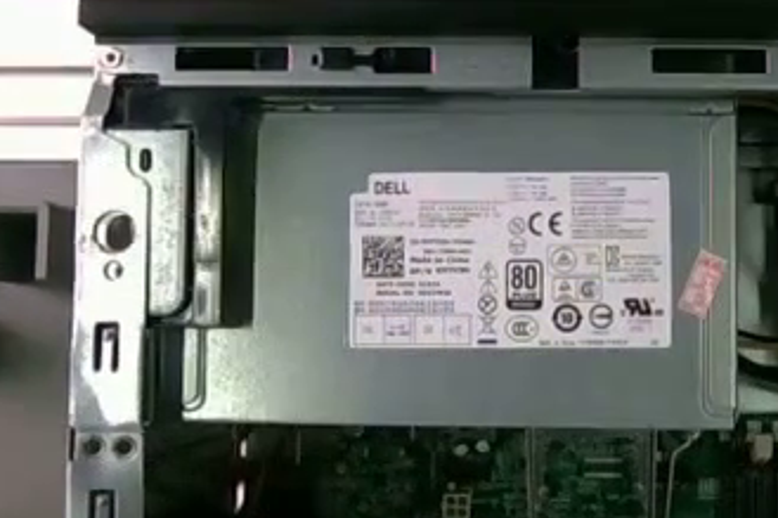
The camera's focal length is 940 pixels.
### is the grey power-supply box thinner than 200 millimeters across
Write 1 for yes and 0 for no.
1

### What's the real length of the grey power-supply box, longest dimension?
Approximately 115 millimeters

